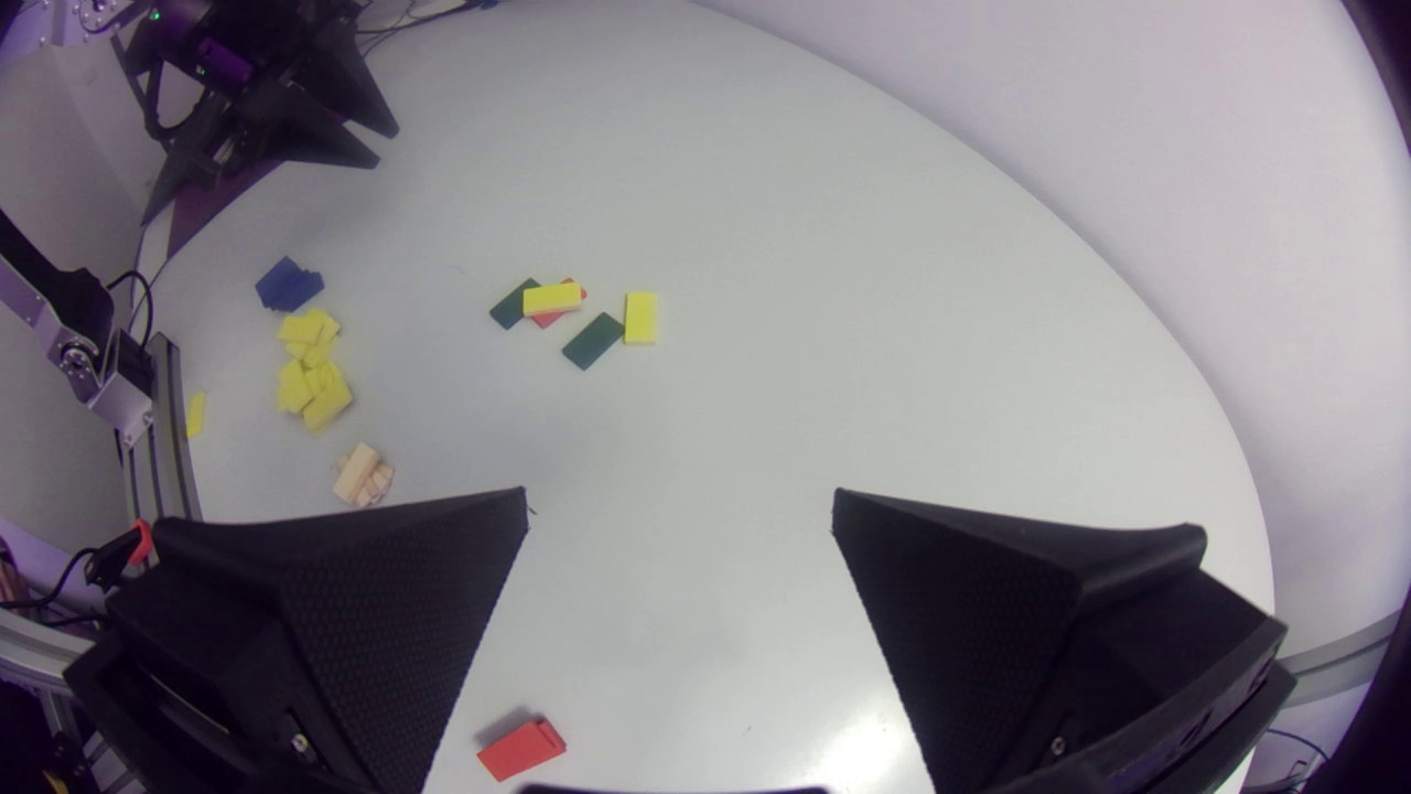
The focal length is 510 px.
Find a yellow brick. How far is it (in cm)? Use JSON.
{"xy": [551, 299], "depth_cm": 34.7}
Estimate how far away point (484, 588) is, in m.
0.088
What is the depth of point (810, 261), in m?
0.389
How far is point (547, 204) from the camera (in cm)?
41.3
